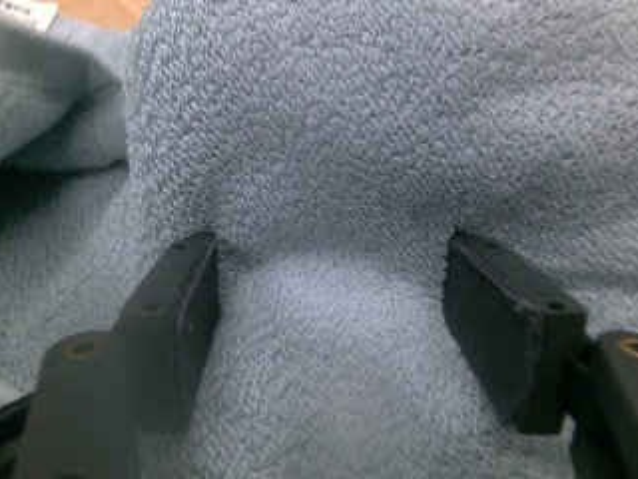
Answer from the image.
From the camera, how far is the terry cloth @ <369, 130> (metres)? It's 0.094 m away.
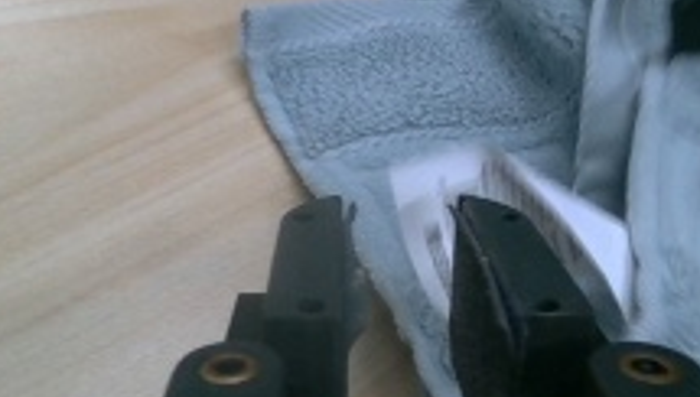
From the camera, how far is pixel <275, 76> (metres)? It's 0.186 m away.
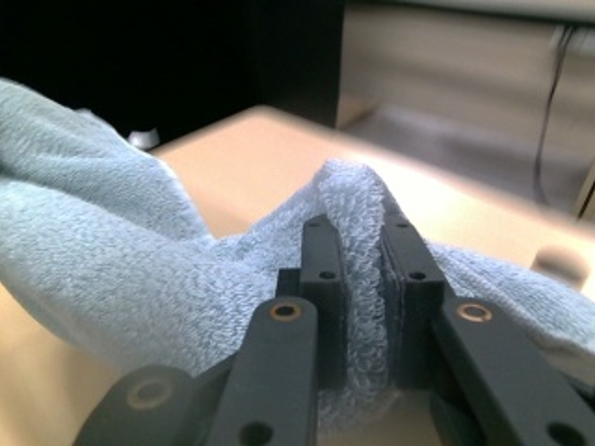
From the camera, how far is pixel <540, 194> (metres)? It's 1.433 m away.
